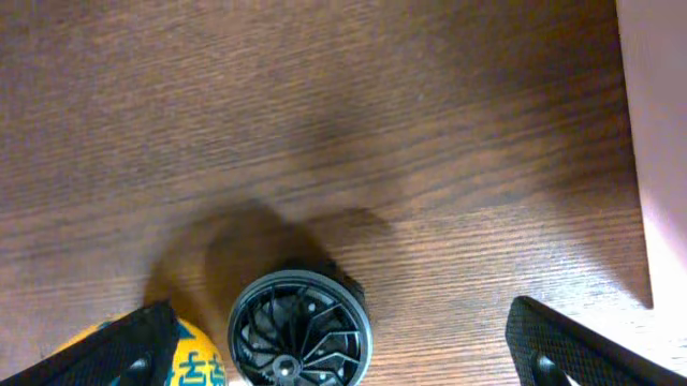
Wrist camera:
camera to point (236, 23) distance pls
Answer: About 13.1 centimetres.
camera to point (178, 18) distance pls
Answer: About 13.3 centimetres.
camera to point (389, 221) distance pls
Answer: About 13.6 centimetres.
camera to point (427, 236) distance pls
Answer: About 13.5 centimetres.
camera to point (186, 122) distance pls
Answer: About 13.9 centimetres.
camera to point (319, 120) distance pls
Answer: About 13.3 centimetres.
